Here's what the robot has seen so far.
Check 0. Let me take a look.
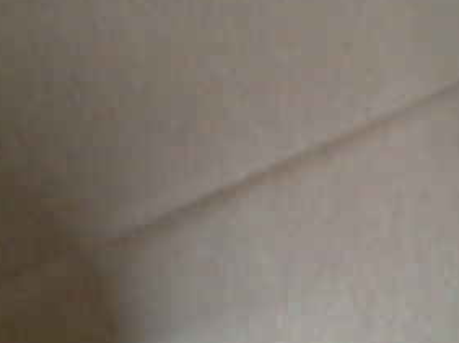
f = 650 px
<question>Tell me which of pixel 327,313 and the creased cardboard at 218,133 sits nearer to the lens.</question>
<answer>the creased cardboard at 218,133</answer>
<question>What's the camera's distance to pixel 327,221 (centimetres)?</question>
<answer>14.3 centimeters</answer>
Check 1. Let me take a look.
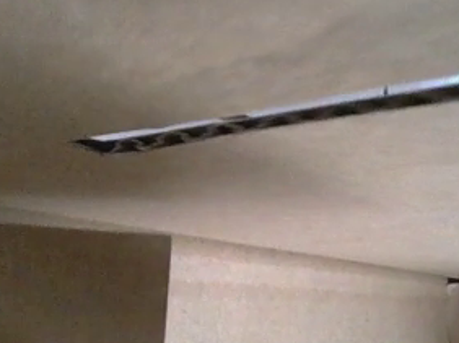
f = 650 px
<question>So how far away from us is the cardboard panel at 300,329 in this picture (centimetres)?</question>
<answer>19.9 centimeters</answer>
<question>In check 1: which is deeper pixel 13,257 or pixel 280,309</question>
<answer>pixel 280,309</answer>
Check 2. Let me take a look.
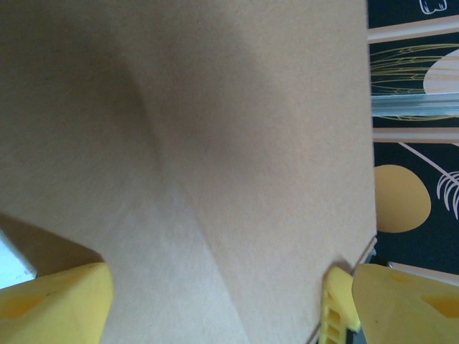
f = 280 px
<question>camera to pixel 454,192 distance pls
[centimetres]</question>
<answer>66.1 centimeters</answer>
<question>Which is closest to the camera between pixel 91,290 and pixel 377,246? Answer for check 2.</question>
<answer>pixel 91,290</answer>
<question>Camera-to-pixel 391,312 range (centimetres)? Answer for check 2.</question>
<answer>7.3 centimeters</answer>
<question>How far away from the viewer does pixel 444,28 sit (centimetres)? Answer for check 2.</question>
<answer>52.3 centimeters</answer>
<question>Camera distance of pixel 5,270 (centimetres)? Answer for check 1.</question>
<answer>10.3 centimeters</answer>
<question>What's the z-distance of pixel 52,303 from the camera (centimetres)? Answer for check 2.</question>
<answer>6.6 centimeters</answer>
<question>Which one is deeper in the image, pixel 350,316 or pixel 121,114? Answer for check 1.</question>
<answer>pixel 350,316</answer>
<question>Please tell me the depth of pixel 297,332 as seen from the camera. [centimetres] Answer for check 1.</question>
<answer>19.8 centimeters</answer>
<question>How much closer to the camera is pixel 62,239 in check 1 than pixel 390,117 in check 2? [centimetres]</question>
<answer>66.3 centimeters</answer>
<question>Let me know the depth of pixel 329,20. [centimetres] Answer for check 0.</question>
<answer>13.8 centimeters</answer>
